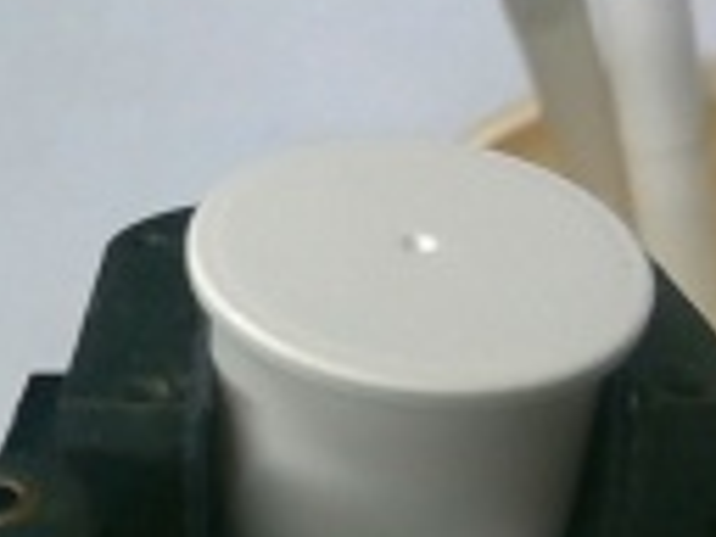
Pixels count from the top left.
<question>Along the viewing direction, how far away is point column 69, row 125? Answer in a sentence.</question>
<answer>The distance between the lens and point column 69, row 125 is 406mm.</answer>
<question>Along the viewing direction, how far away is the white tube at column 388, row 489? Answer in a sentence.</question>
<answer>The distance between the lens and the white tube at column 388, row 489 is 79mm.</answer>
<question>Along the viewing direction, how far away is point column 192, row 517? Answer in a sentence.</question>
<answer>The distance between the lens and point column 192, row 517 is 79mm.</answer>
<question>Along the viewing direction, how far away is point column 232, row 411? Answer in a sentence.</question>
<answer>The distance between the lens and point column 232, row 411 is 82mm.</answer>
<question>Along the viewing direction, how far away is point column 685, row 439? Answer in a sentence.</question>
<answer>The distance between the lens and point column 685, row 439 is 79mm.</answer>
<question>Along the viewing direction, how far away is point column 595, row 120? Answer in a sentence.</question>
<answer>The distance between the lens and point column 595, row 120 is 184mm.</answer>
